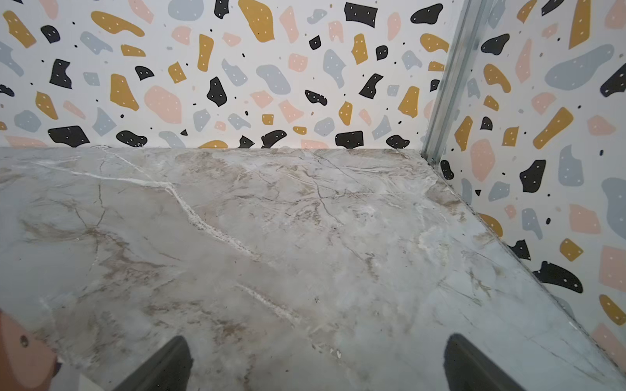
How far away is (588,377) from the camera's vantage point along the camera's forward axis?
0.623ft

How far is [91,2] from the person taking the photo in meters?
0.38

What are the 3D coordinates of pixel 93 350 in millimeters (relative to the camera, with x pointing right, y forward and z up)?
(-159, 191, -106)

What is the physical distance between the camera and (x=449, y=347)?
90mm

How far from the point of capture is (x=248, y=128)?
0.49 meters

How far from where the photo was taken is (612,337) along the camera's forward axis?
0.25 meters

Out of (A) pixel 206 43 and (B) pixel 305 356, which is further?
(A) pixel 206 43

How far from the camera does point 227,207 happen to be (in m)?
0.33

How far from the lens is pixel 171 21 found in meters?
0.40

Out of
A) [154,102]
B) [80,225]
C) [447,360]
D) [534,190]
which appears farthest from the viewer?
[154,102]

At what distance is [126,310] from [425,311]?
9.92 inches

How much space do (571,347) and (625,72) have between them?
246 mm

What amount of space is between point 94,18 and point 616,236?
0.69 metres

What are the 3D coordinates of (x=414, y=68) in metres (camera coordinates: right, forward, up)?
(0.179, 0.457, 0.208)

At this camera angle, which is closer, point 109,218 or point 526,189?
point 109,218

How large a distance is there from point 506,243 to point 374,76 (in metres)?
0.32

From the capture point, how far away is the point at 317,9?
0.40m

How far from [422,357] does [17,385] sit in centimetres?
22.7

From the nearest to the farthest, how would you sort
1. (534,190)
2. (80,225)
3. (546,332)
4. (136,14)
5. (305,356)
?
1. (305,356)
2. (546,332)
3. (80,225)
4. (534,190)
5. (136,14)

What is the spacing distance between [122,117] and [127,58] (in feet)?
0.31

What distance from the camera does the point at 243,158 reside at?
434 mm

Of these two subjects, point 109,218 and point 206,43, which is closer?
point 109,218

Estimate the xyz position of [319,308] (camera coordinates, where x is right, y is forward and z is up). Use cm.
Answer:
(0.5, 22.3, -9.1)
